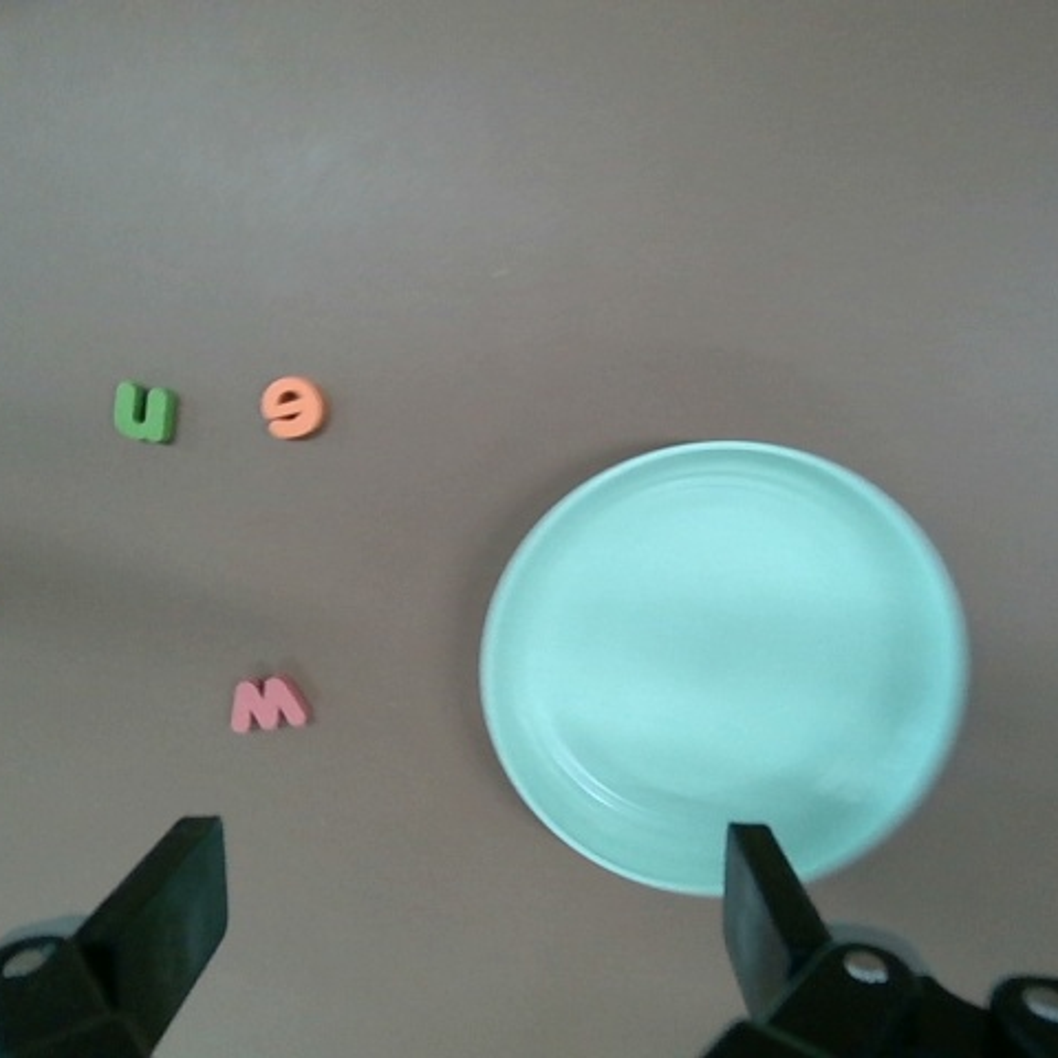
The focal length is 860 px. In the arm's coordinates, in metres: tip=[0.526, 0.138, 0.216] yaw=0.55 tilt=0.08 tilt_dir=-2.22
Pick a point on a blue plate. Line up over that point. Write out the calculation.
Blue plate: pixel (726, 629)
Spot straight below the gripper: (546, 600)
Gap right in the picture ~ 0.078 m
Gap up in the picture ~ -0.014 m
Picture right, in the arm's axes = (cos(yaw), sin(yaw)) = (cos(0.55), sin(0.55)) = (0.853, 0.523)
Picture up, in the arm's axes = (-sin(yaw), cos(yaw)) = (-0.523, 0.853)
Move = gap right * picture right + gap up * picture up = 0.078 * (0.853, 0.523) + (-0.014) * (-0.523, 0.853) = (0.074, 0.029) m
Target = tip + move = (0.526, 0.138) + (0.074, 0.029) = (0.600, 0.167) m
Distance to move = sqrt(0.074**2 + 0.029**2) = 0.079 m
Lined up before moving (within 0.02 m)? 0.079 >= 0.02, so no
